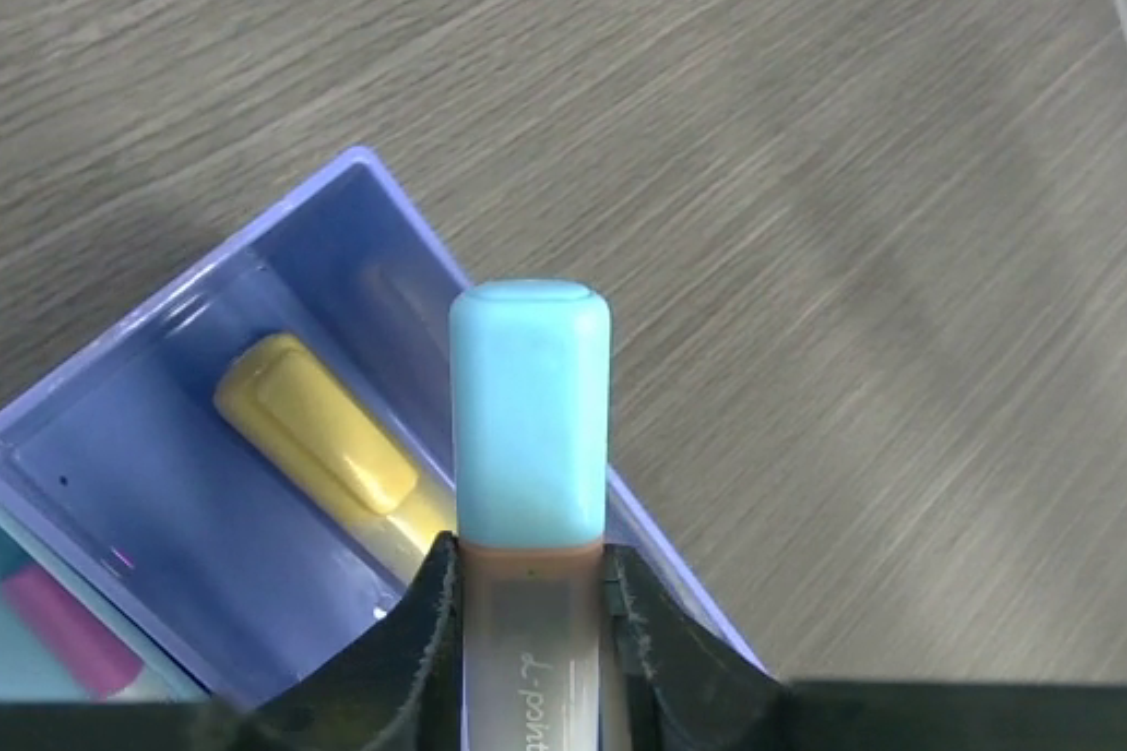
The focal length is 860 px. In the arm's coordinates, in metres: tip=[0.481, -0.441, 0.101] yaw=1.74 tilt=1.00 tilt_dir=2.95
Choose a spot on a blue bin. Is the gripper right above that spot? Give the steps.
Blue bin: pixel (116, 459)
Where the gripper would land: (427, 533)
Error right in the image ≈ -0.064 m
Error up in the image ≈ 0.017 m
Image right, in the arm's axes = (cos(yaw), sin(yaw)) = (cos(1.74), sin(1.74)) = (-0.168, 0.986)
Image up, in the arm's axes = (-sin(yaw), cos(yaw)) = (-0.986, -0.168)
Move = error right × image right + error up × image up = -0.064 × (-0.168, 0.986) + 0.017 × (-0.986, -0.168) = (-0.006, -0.066) m
Target = tip + move = (0.481, -0.441) + (-0.006, -0.066) = (0.475, -0.507) m
Length of the move = √((-0.006)² + (-0.066)²) = 0.066 m
Lined up (within 0.02 m)? 0.066 ≥ 0.02, so no
